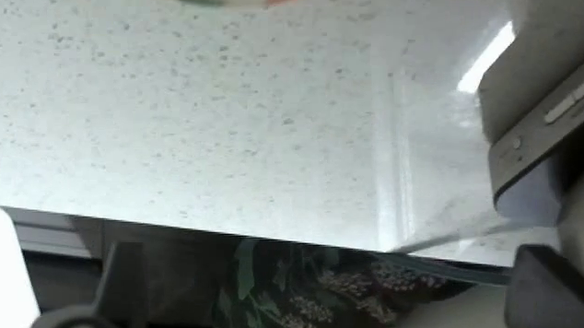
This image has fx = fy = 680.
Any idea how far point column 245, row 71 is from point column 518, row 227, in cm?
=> approx. 23.3 centimetres
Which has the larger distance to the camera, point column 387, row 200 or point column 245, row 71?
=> point column 387, row 200
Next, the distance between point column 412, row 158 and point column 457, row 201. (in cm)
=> approx. 6.1 centimetres
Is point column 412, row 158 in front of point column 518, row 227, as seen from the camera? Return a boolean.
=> true
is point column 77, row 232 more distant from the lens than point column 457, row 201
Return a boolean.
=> true
